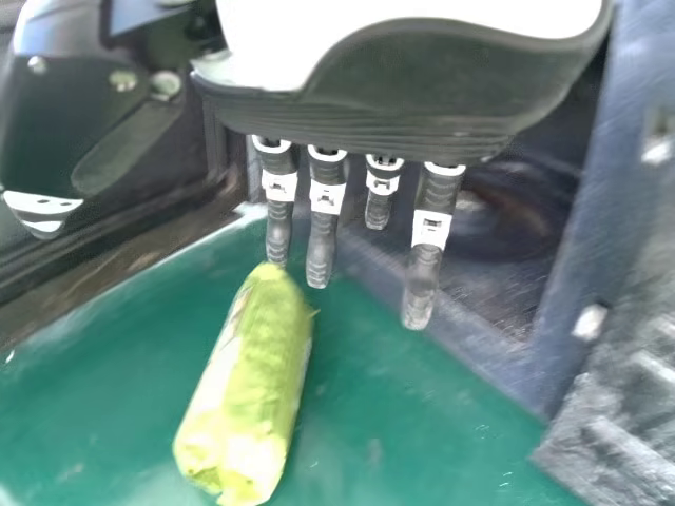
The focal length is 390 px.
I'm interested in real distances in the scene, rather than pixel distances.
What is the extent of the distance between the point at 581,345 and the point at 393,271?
0.149m

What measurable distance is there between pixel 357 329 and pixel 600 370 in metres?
0.187

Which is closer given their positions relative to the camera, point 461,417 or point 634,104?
point 634,104

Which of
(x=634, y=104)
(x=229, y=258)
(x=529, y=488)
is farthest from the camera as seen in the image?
(x=229, y=258)

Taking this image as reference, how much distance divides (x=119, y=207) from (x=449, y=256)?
0.274 m

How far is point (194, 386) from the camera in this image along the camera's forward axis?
0.229 metres

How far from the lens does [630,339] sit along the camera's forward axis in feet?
0.414

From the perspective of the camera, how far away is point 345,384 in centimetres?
25.0

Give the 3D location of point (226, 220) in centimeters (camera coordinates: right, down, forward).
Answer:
(-12.7, -0.8, 37.5)

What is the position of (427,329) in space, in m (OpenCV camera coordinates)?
(0.057, 0.076, 0.283)

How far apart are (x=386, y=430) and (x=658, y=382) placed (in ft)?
0.520

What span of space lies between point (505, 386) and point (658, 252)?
0.156m

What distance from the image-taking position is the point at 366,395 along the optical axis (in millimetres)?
243

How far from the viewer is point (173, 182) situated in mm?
318

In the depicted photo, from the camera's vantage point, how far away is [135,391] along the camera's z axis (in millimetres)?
215

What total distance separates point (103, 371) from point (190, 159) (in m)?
0.194

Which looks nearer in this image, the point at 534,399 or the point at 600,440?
the point at 600,440

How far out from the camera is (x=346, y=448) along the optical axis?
20.6 centimetres

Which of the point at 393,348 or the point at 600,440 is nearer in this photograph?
the point at 600,440

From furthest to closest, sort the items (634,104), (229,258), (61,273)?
1. (229,258)
2. (61,273)
3. (634,104)

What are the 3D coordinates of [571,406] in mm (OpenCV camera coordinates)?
(107, 87, 157)

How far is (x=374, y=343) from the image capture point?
283 millimetres

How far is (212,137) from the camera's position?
33.8 centimetres
